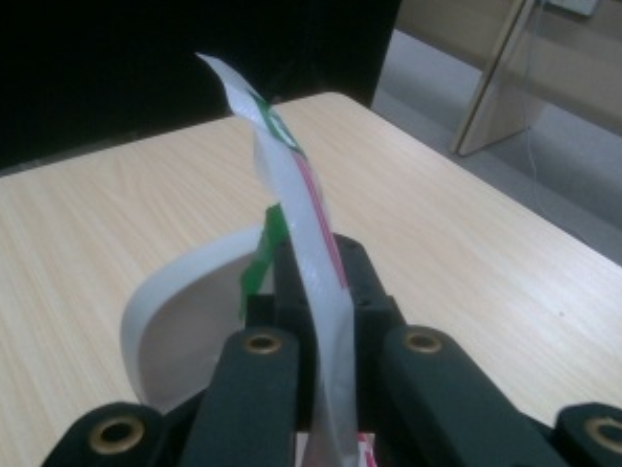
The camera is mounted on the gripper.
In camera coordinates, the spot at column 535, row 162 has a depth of 197 centimetres.
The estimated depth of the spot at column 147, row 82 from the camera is 88 centimetres.
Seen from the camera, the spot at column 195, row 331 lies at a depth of 15 centimetres.
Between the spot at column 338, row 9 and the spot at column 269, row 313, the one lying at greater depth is the spot at column 338, row 9.
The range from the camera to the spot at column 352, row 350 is 8 centimetres.
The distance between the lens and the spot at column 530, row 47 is 158 centimetres.
